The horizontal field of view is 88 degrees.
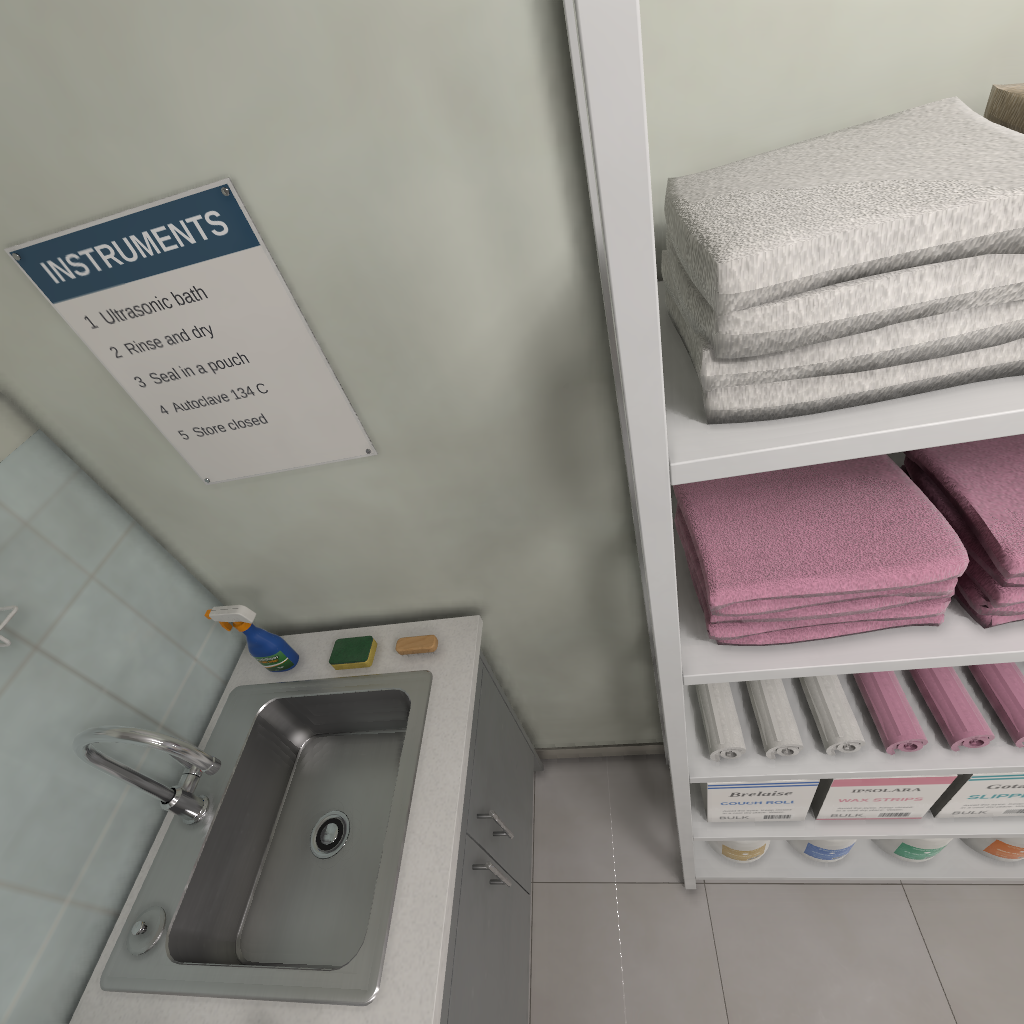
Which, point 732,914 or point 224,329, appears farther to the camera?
point 732,914

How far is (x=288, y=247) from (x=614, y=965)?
1826 millimetres

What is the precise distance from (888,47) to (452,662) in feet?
3.721

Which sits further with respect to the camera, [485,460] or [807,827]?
[807,827]

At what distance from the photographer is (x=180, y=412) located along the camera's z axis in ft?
2.961

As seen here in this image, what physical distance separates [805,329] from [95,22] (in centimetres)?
77.6

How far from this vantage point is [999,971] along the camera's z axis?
4.113 feet

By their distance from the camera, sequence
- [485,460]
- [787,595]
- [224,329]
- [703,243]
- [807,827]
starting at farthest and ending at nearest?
[807,827] → [485,460] → [224,329] → [787,595] → [703,243]

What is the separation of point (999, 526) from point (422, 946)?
964 millimetres

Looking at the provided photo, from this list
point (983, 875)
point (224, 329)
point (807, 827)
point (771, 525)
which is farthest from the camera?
point (983, 875)

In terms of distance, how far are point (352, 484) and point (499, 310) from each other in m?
0.445

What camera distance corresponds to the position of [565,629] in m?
1.308

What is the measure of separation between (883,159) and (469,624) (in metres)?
1.038

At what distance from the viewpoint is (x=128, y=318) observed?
0.787m

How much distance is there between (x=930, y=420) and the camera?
408mm

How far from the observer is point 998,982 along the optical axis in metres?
1.242

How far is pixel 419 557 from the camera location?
1.144m

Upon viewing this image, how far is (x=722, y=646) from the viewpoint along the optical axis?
2.303ft

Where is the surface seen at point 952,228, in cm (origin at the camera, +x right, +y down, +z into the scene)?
(28.6, -18.4, 34.5)

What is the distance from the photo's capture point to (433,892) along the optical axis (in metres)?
0.857

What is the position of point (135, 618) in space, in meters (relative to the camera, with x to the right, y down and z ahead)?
(-0.763, 0.216, 1.076)

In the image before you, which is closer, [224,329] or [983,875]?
[224,329]

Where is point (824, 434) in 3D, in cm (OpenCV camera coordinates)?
(25.0, -6.2, 42.5)
